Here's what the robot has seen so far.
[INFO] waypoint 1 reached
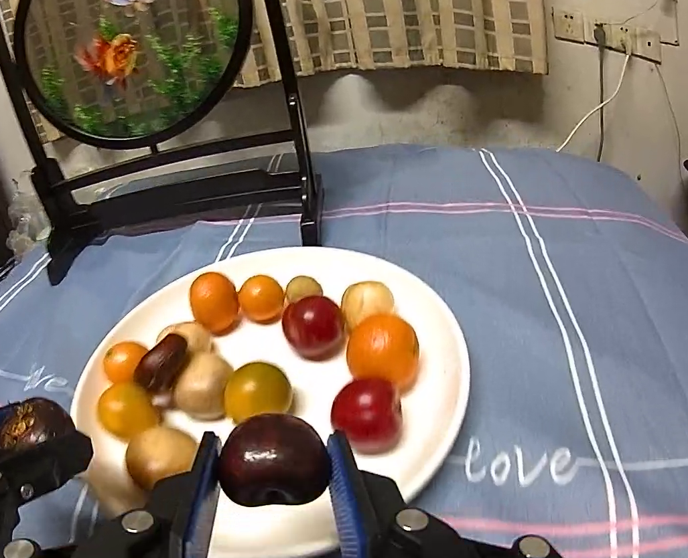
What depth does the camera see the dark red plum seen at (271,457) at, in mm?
97 millimetres
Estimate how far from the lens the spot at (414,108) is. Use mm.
983 millimetres
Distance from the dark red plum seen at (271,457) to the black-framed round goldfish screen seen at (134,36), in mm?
447 millimetres
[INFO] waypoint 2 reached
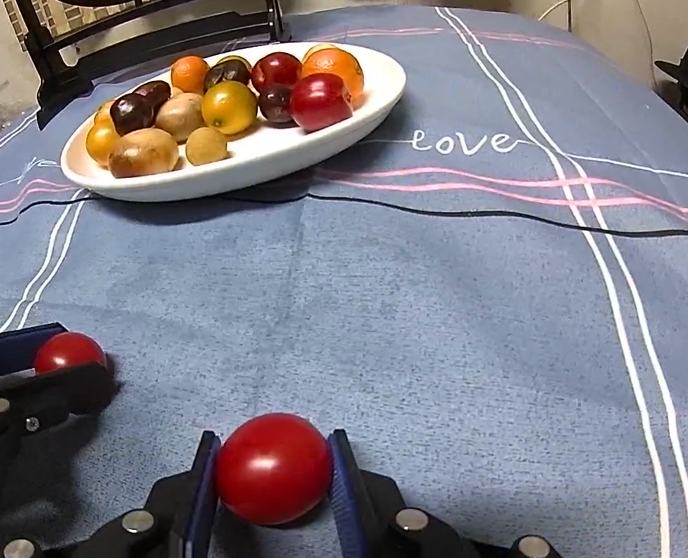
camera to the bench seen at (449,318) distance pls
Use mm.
152 millimetres
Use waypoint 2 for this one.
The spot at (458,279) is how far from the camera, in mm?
165 millimetres
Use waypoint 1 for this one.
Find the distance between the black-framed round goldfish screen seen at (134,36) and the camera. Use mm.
347 millimetres
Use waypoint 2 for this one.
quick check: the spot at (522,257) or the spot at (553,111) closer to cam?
the spot at (522,257)
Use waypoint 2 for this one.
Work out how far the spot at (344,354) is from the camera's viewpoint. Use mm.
146 millimetres
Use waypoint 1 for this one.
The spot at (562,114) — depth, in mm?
905 millimetres
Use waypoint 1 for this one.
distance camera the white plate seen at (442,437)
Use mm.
185 millimetres
